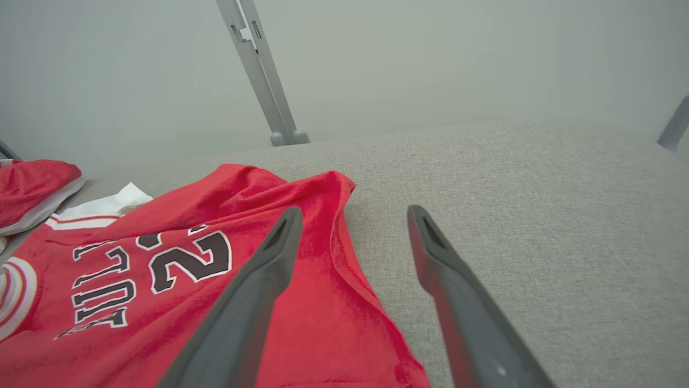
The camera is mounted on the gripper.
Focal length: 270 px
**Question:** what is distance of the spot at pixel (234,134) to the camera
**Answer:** The spot at pixel (234,134) sits about 75.9 centimeters away.

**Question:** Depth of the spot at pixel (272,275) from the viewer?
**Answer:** Maybe 7.8 centimeters.

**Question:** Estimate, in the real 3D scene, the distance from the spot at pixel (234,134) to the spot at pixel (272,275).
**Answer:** About 76.7 centimeters apart.

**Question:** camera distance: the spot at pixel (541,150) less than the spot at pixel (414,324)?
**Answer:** No

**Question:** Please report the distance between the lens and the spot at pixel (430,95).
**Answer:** Maybe 62.6 centimeters.

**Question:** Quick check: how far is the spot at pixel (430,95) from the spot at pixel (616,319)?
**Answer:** About 55.9 centimeters.

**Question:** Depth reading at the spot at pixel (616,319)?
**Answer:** Around 16.3 centimeters.

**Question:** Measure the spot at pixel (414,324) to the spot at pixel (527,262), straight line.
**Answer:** ~10.0 centimeters

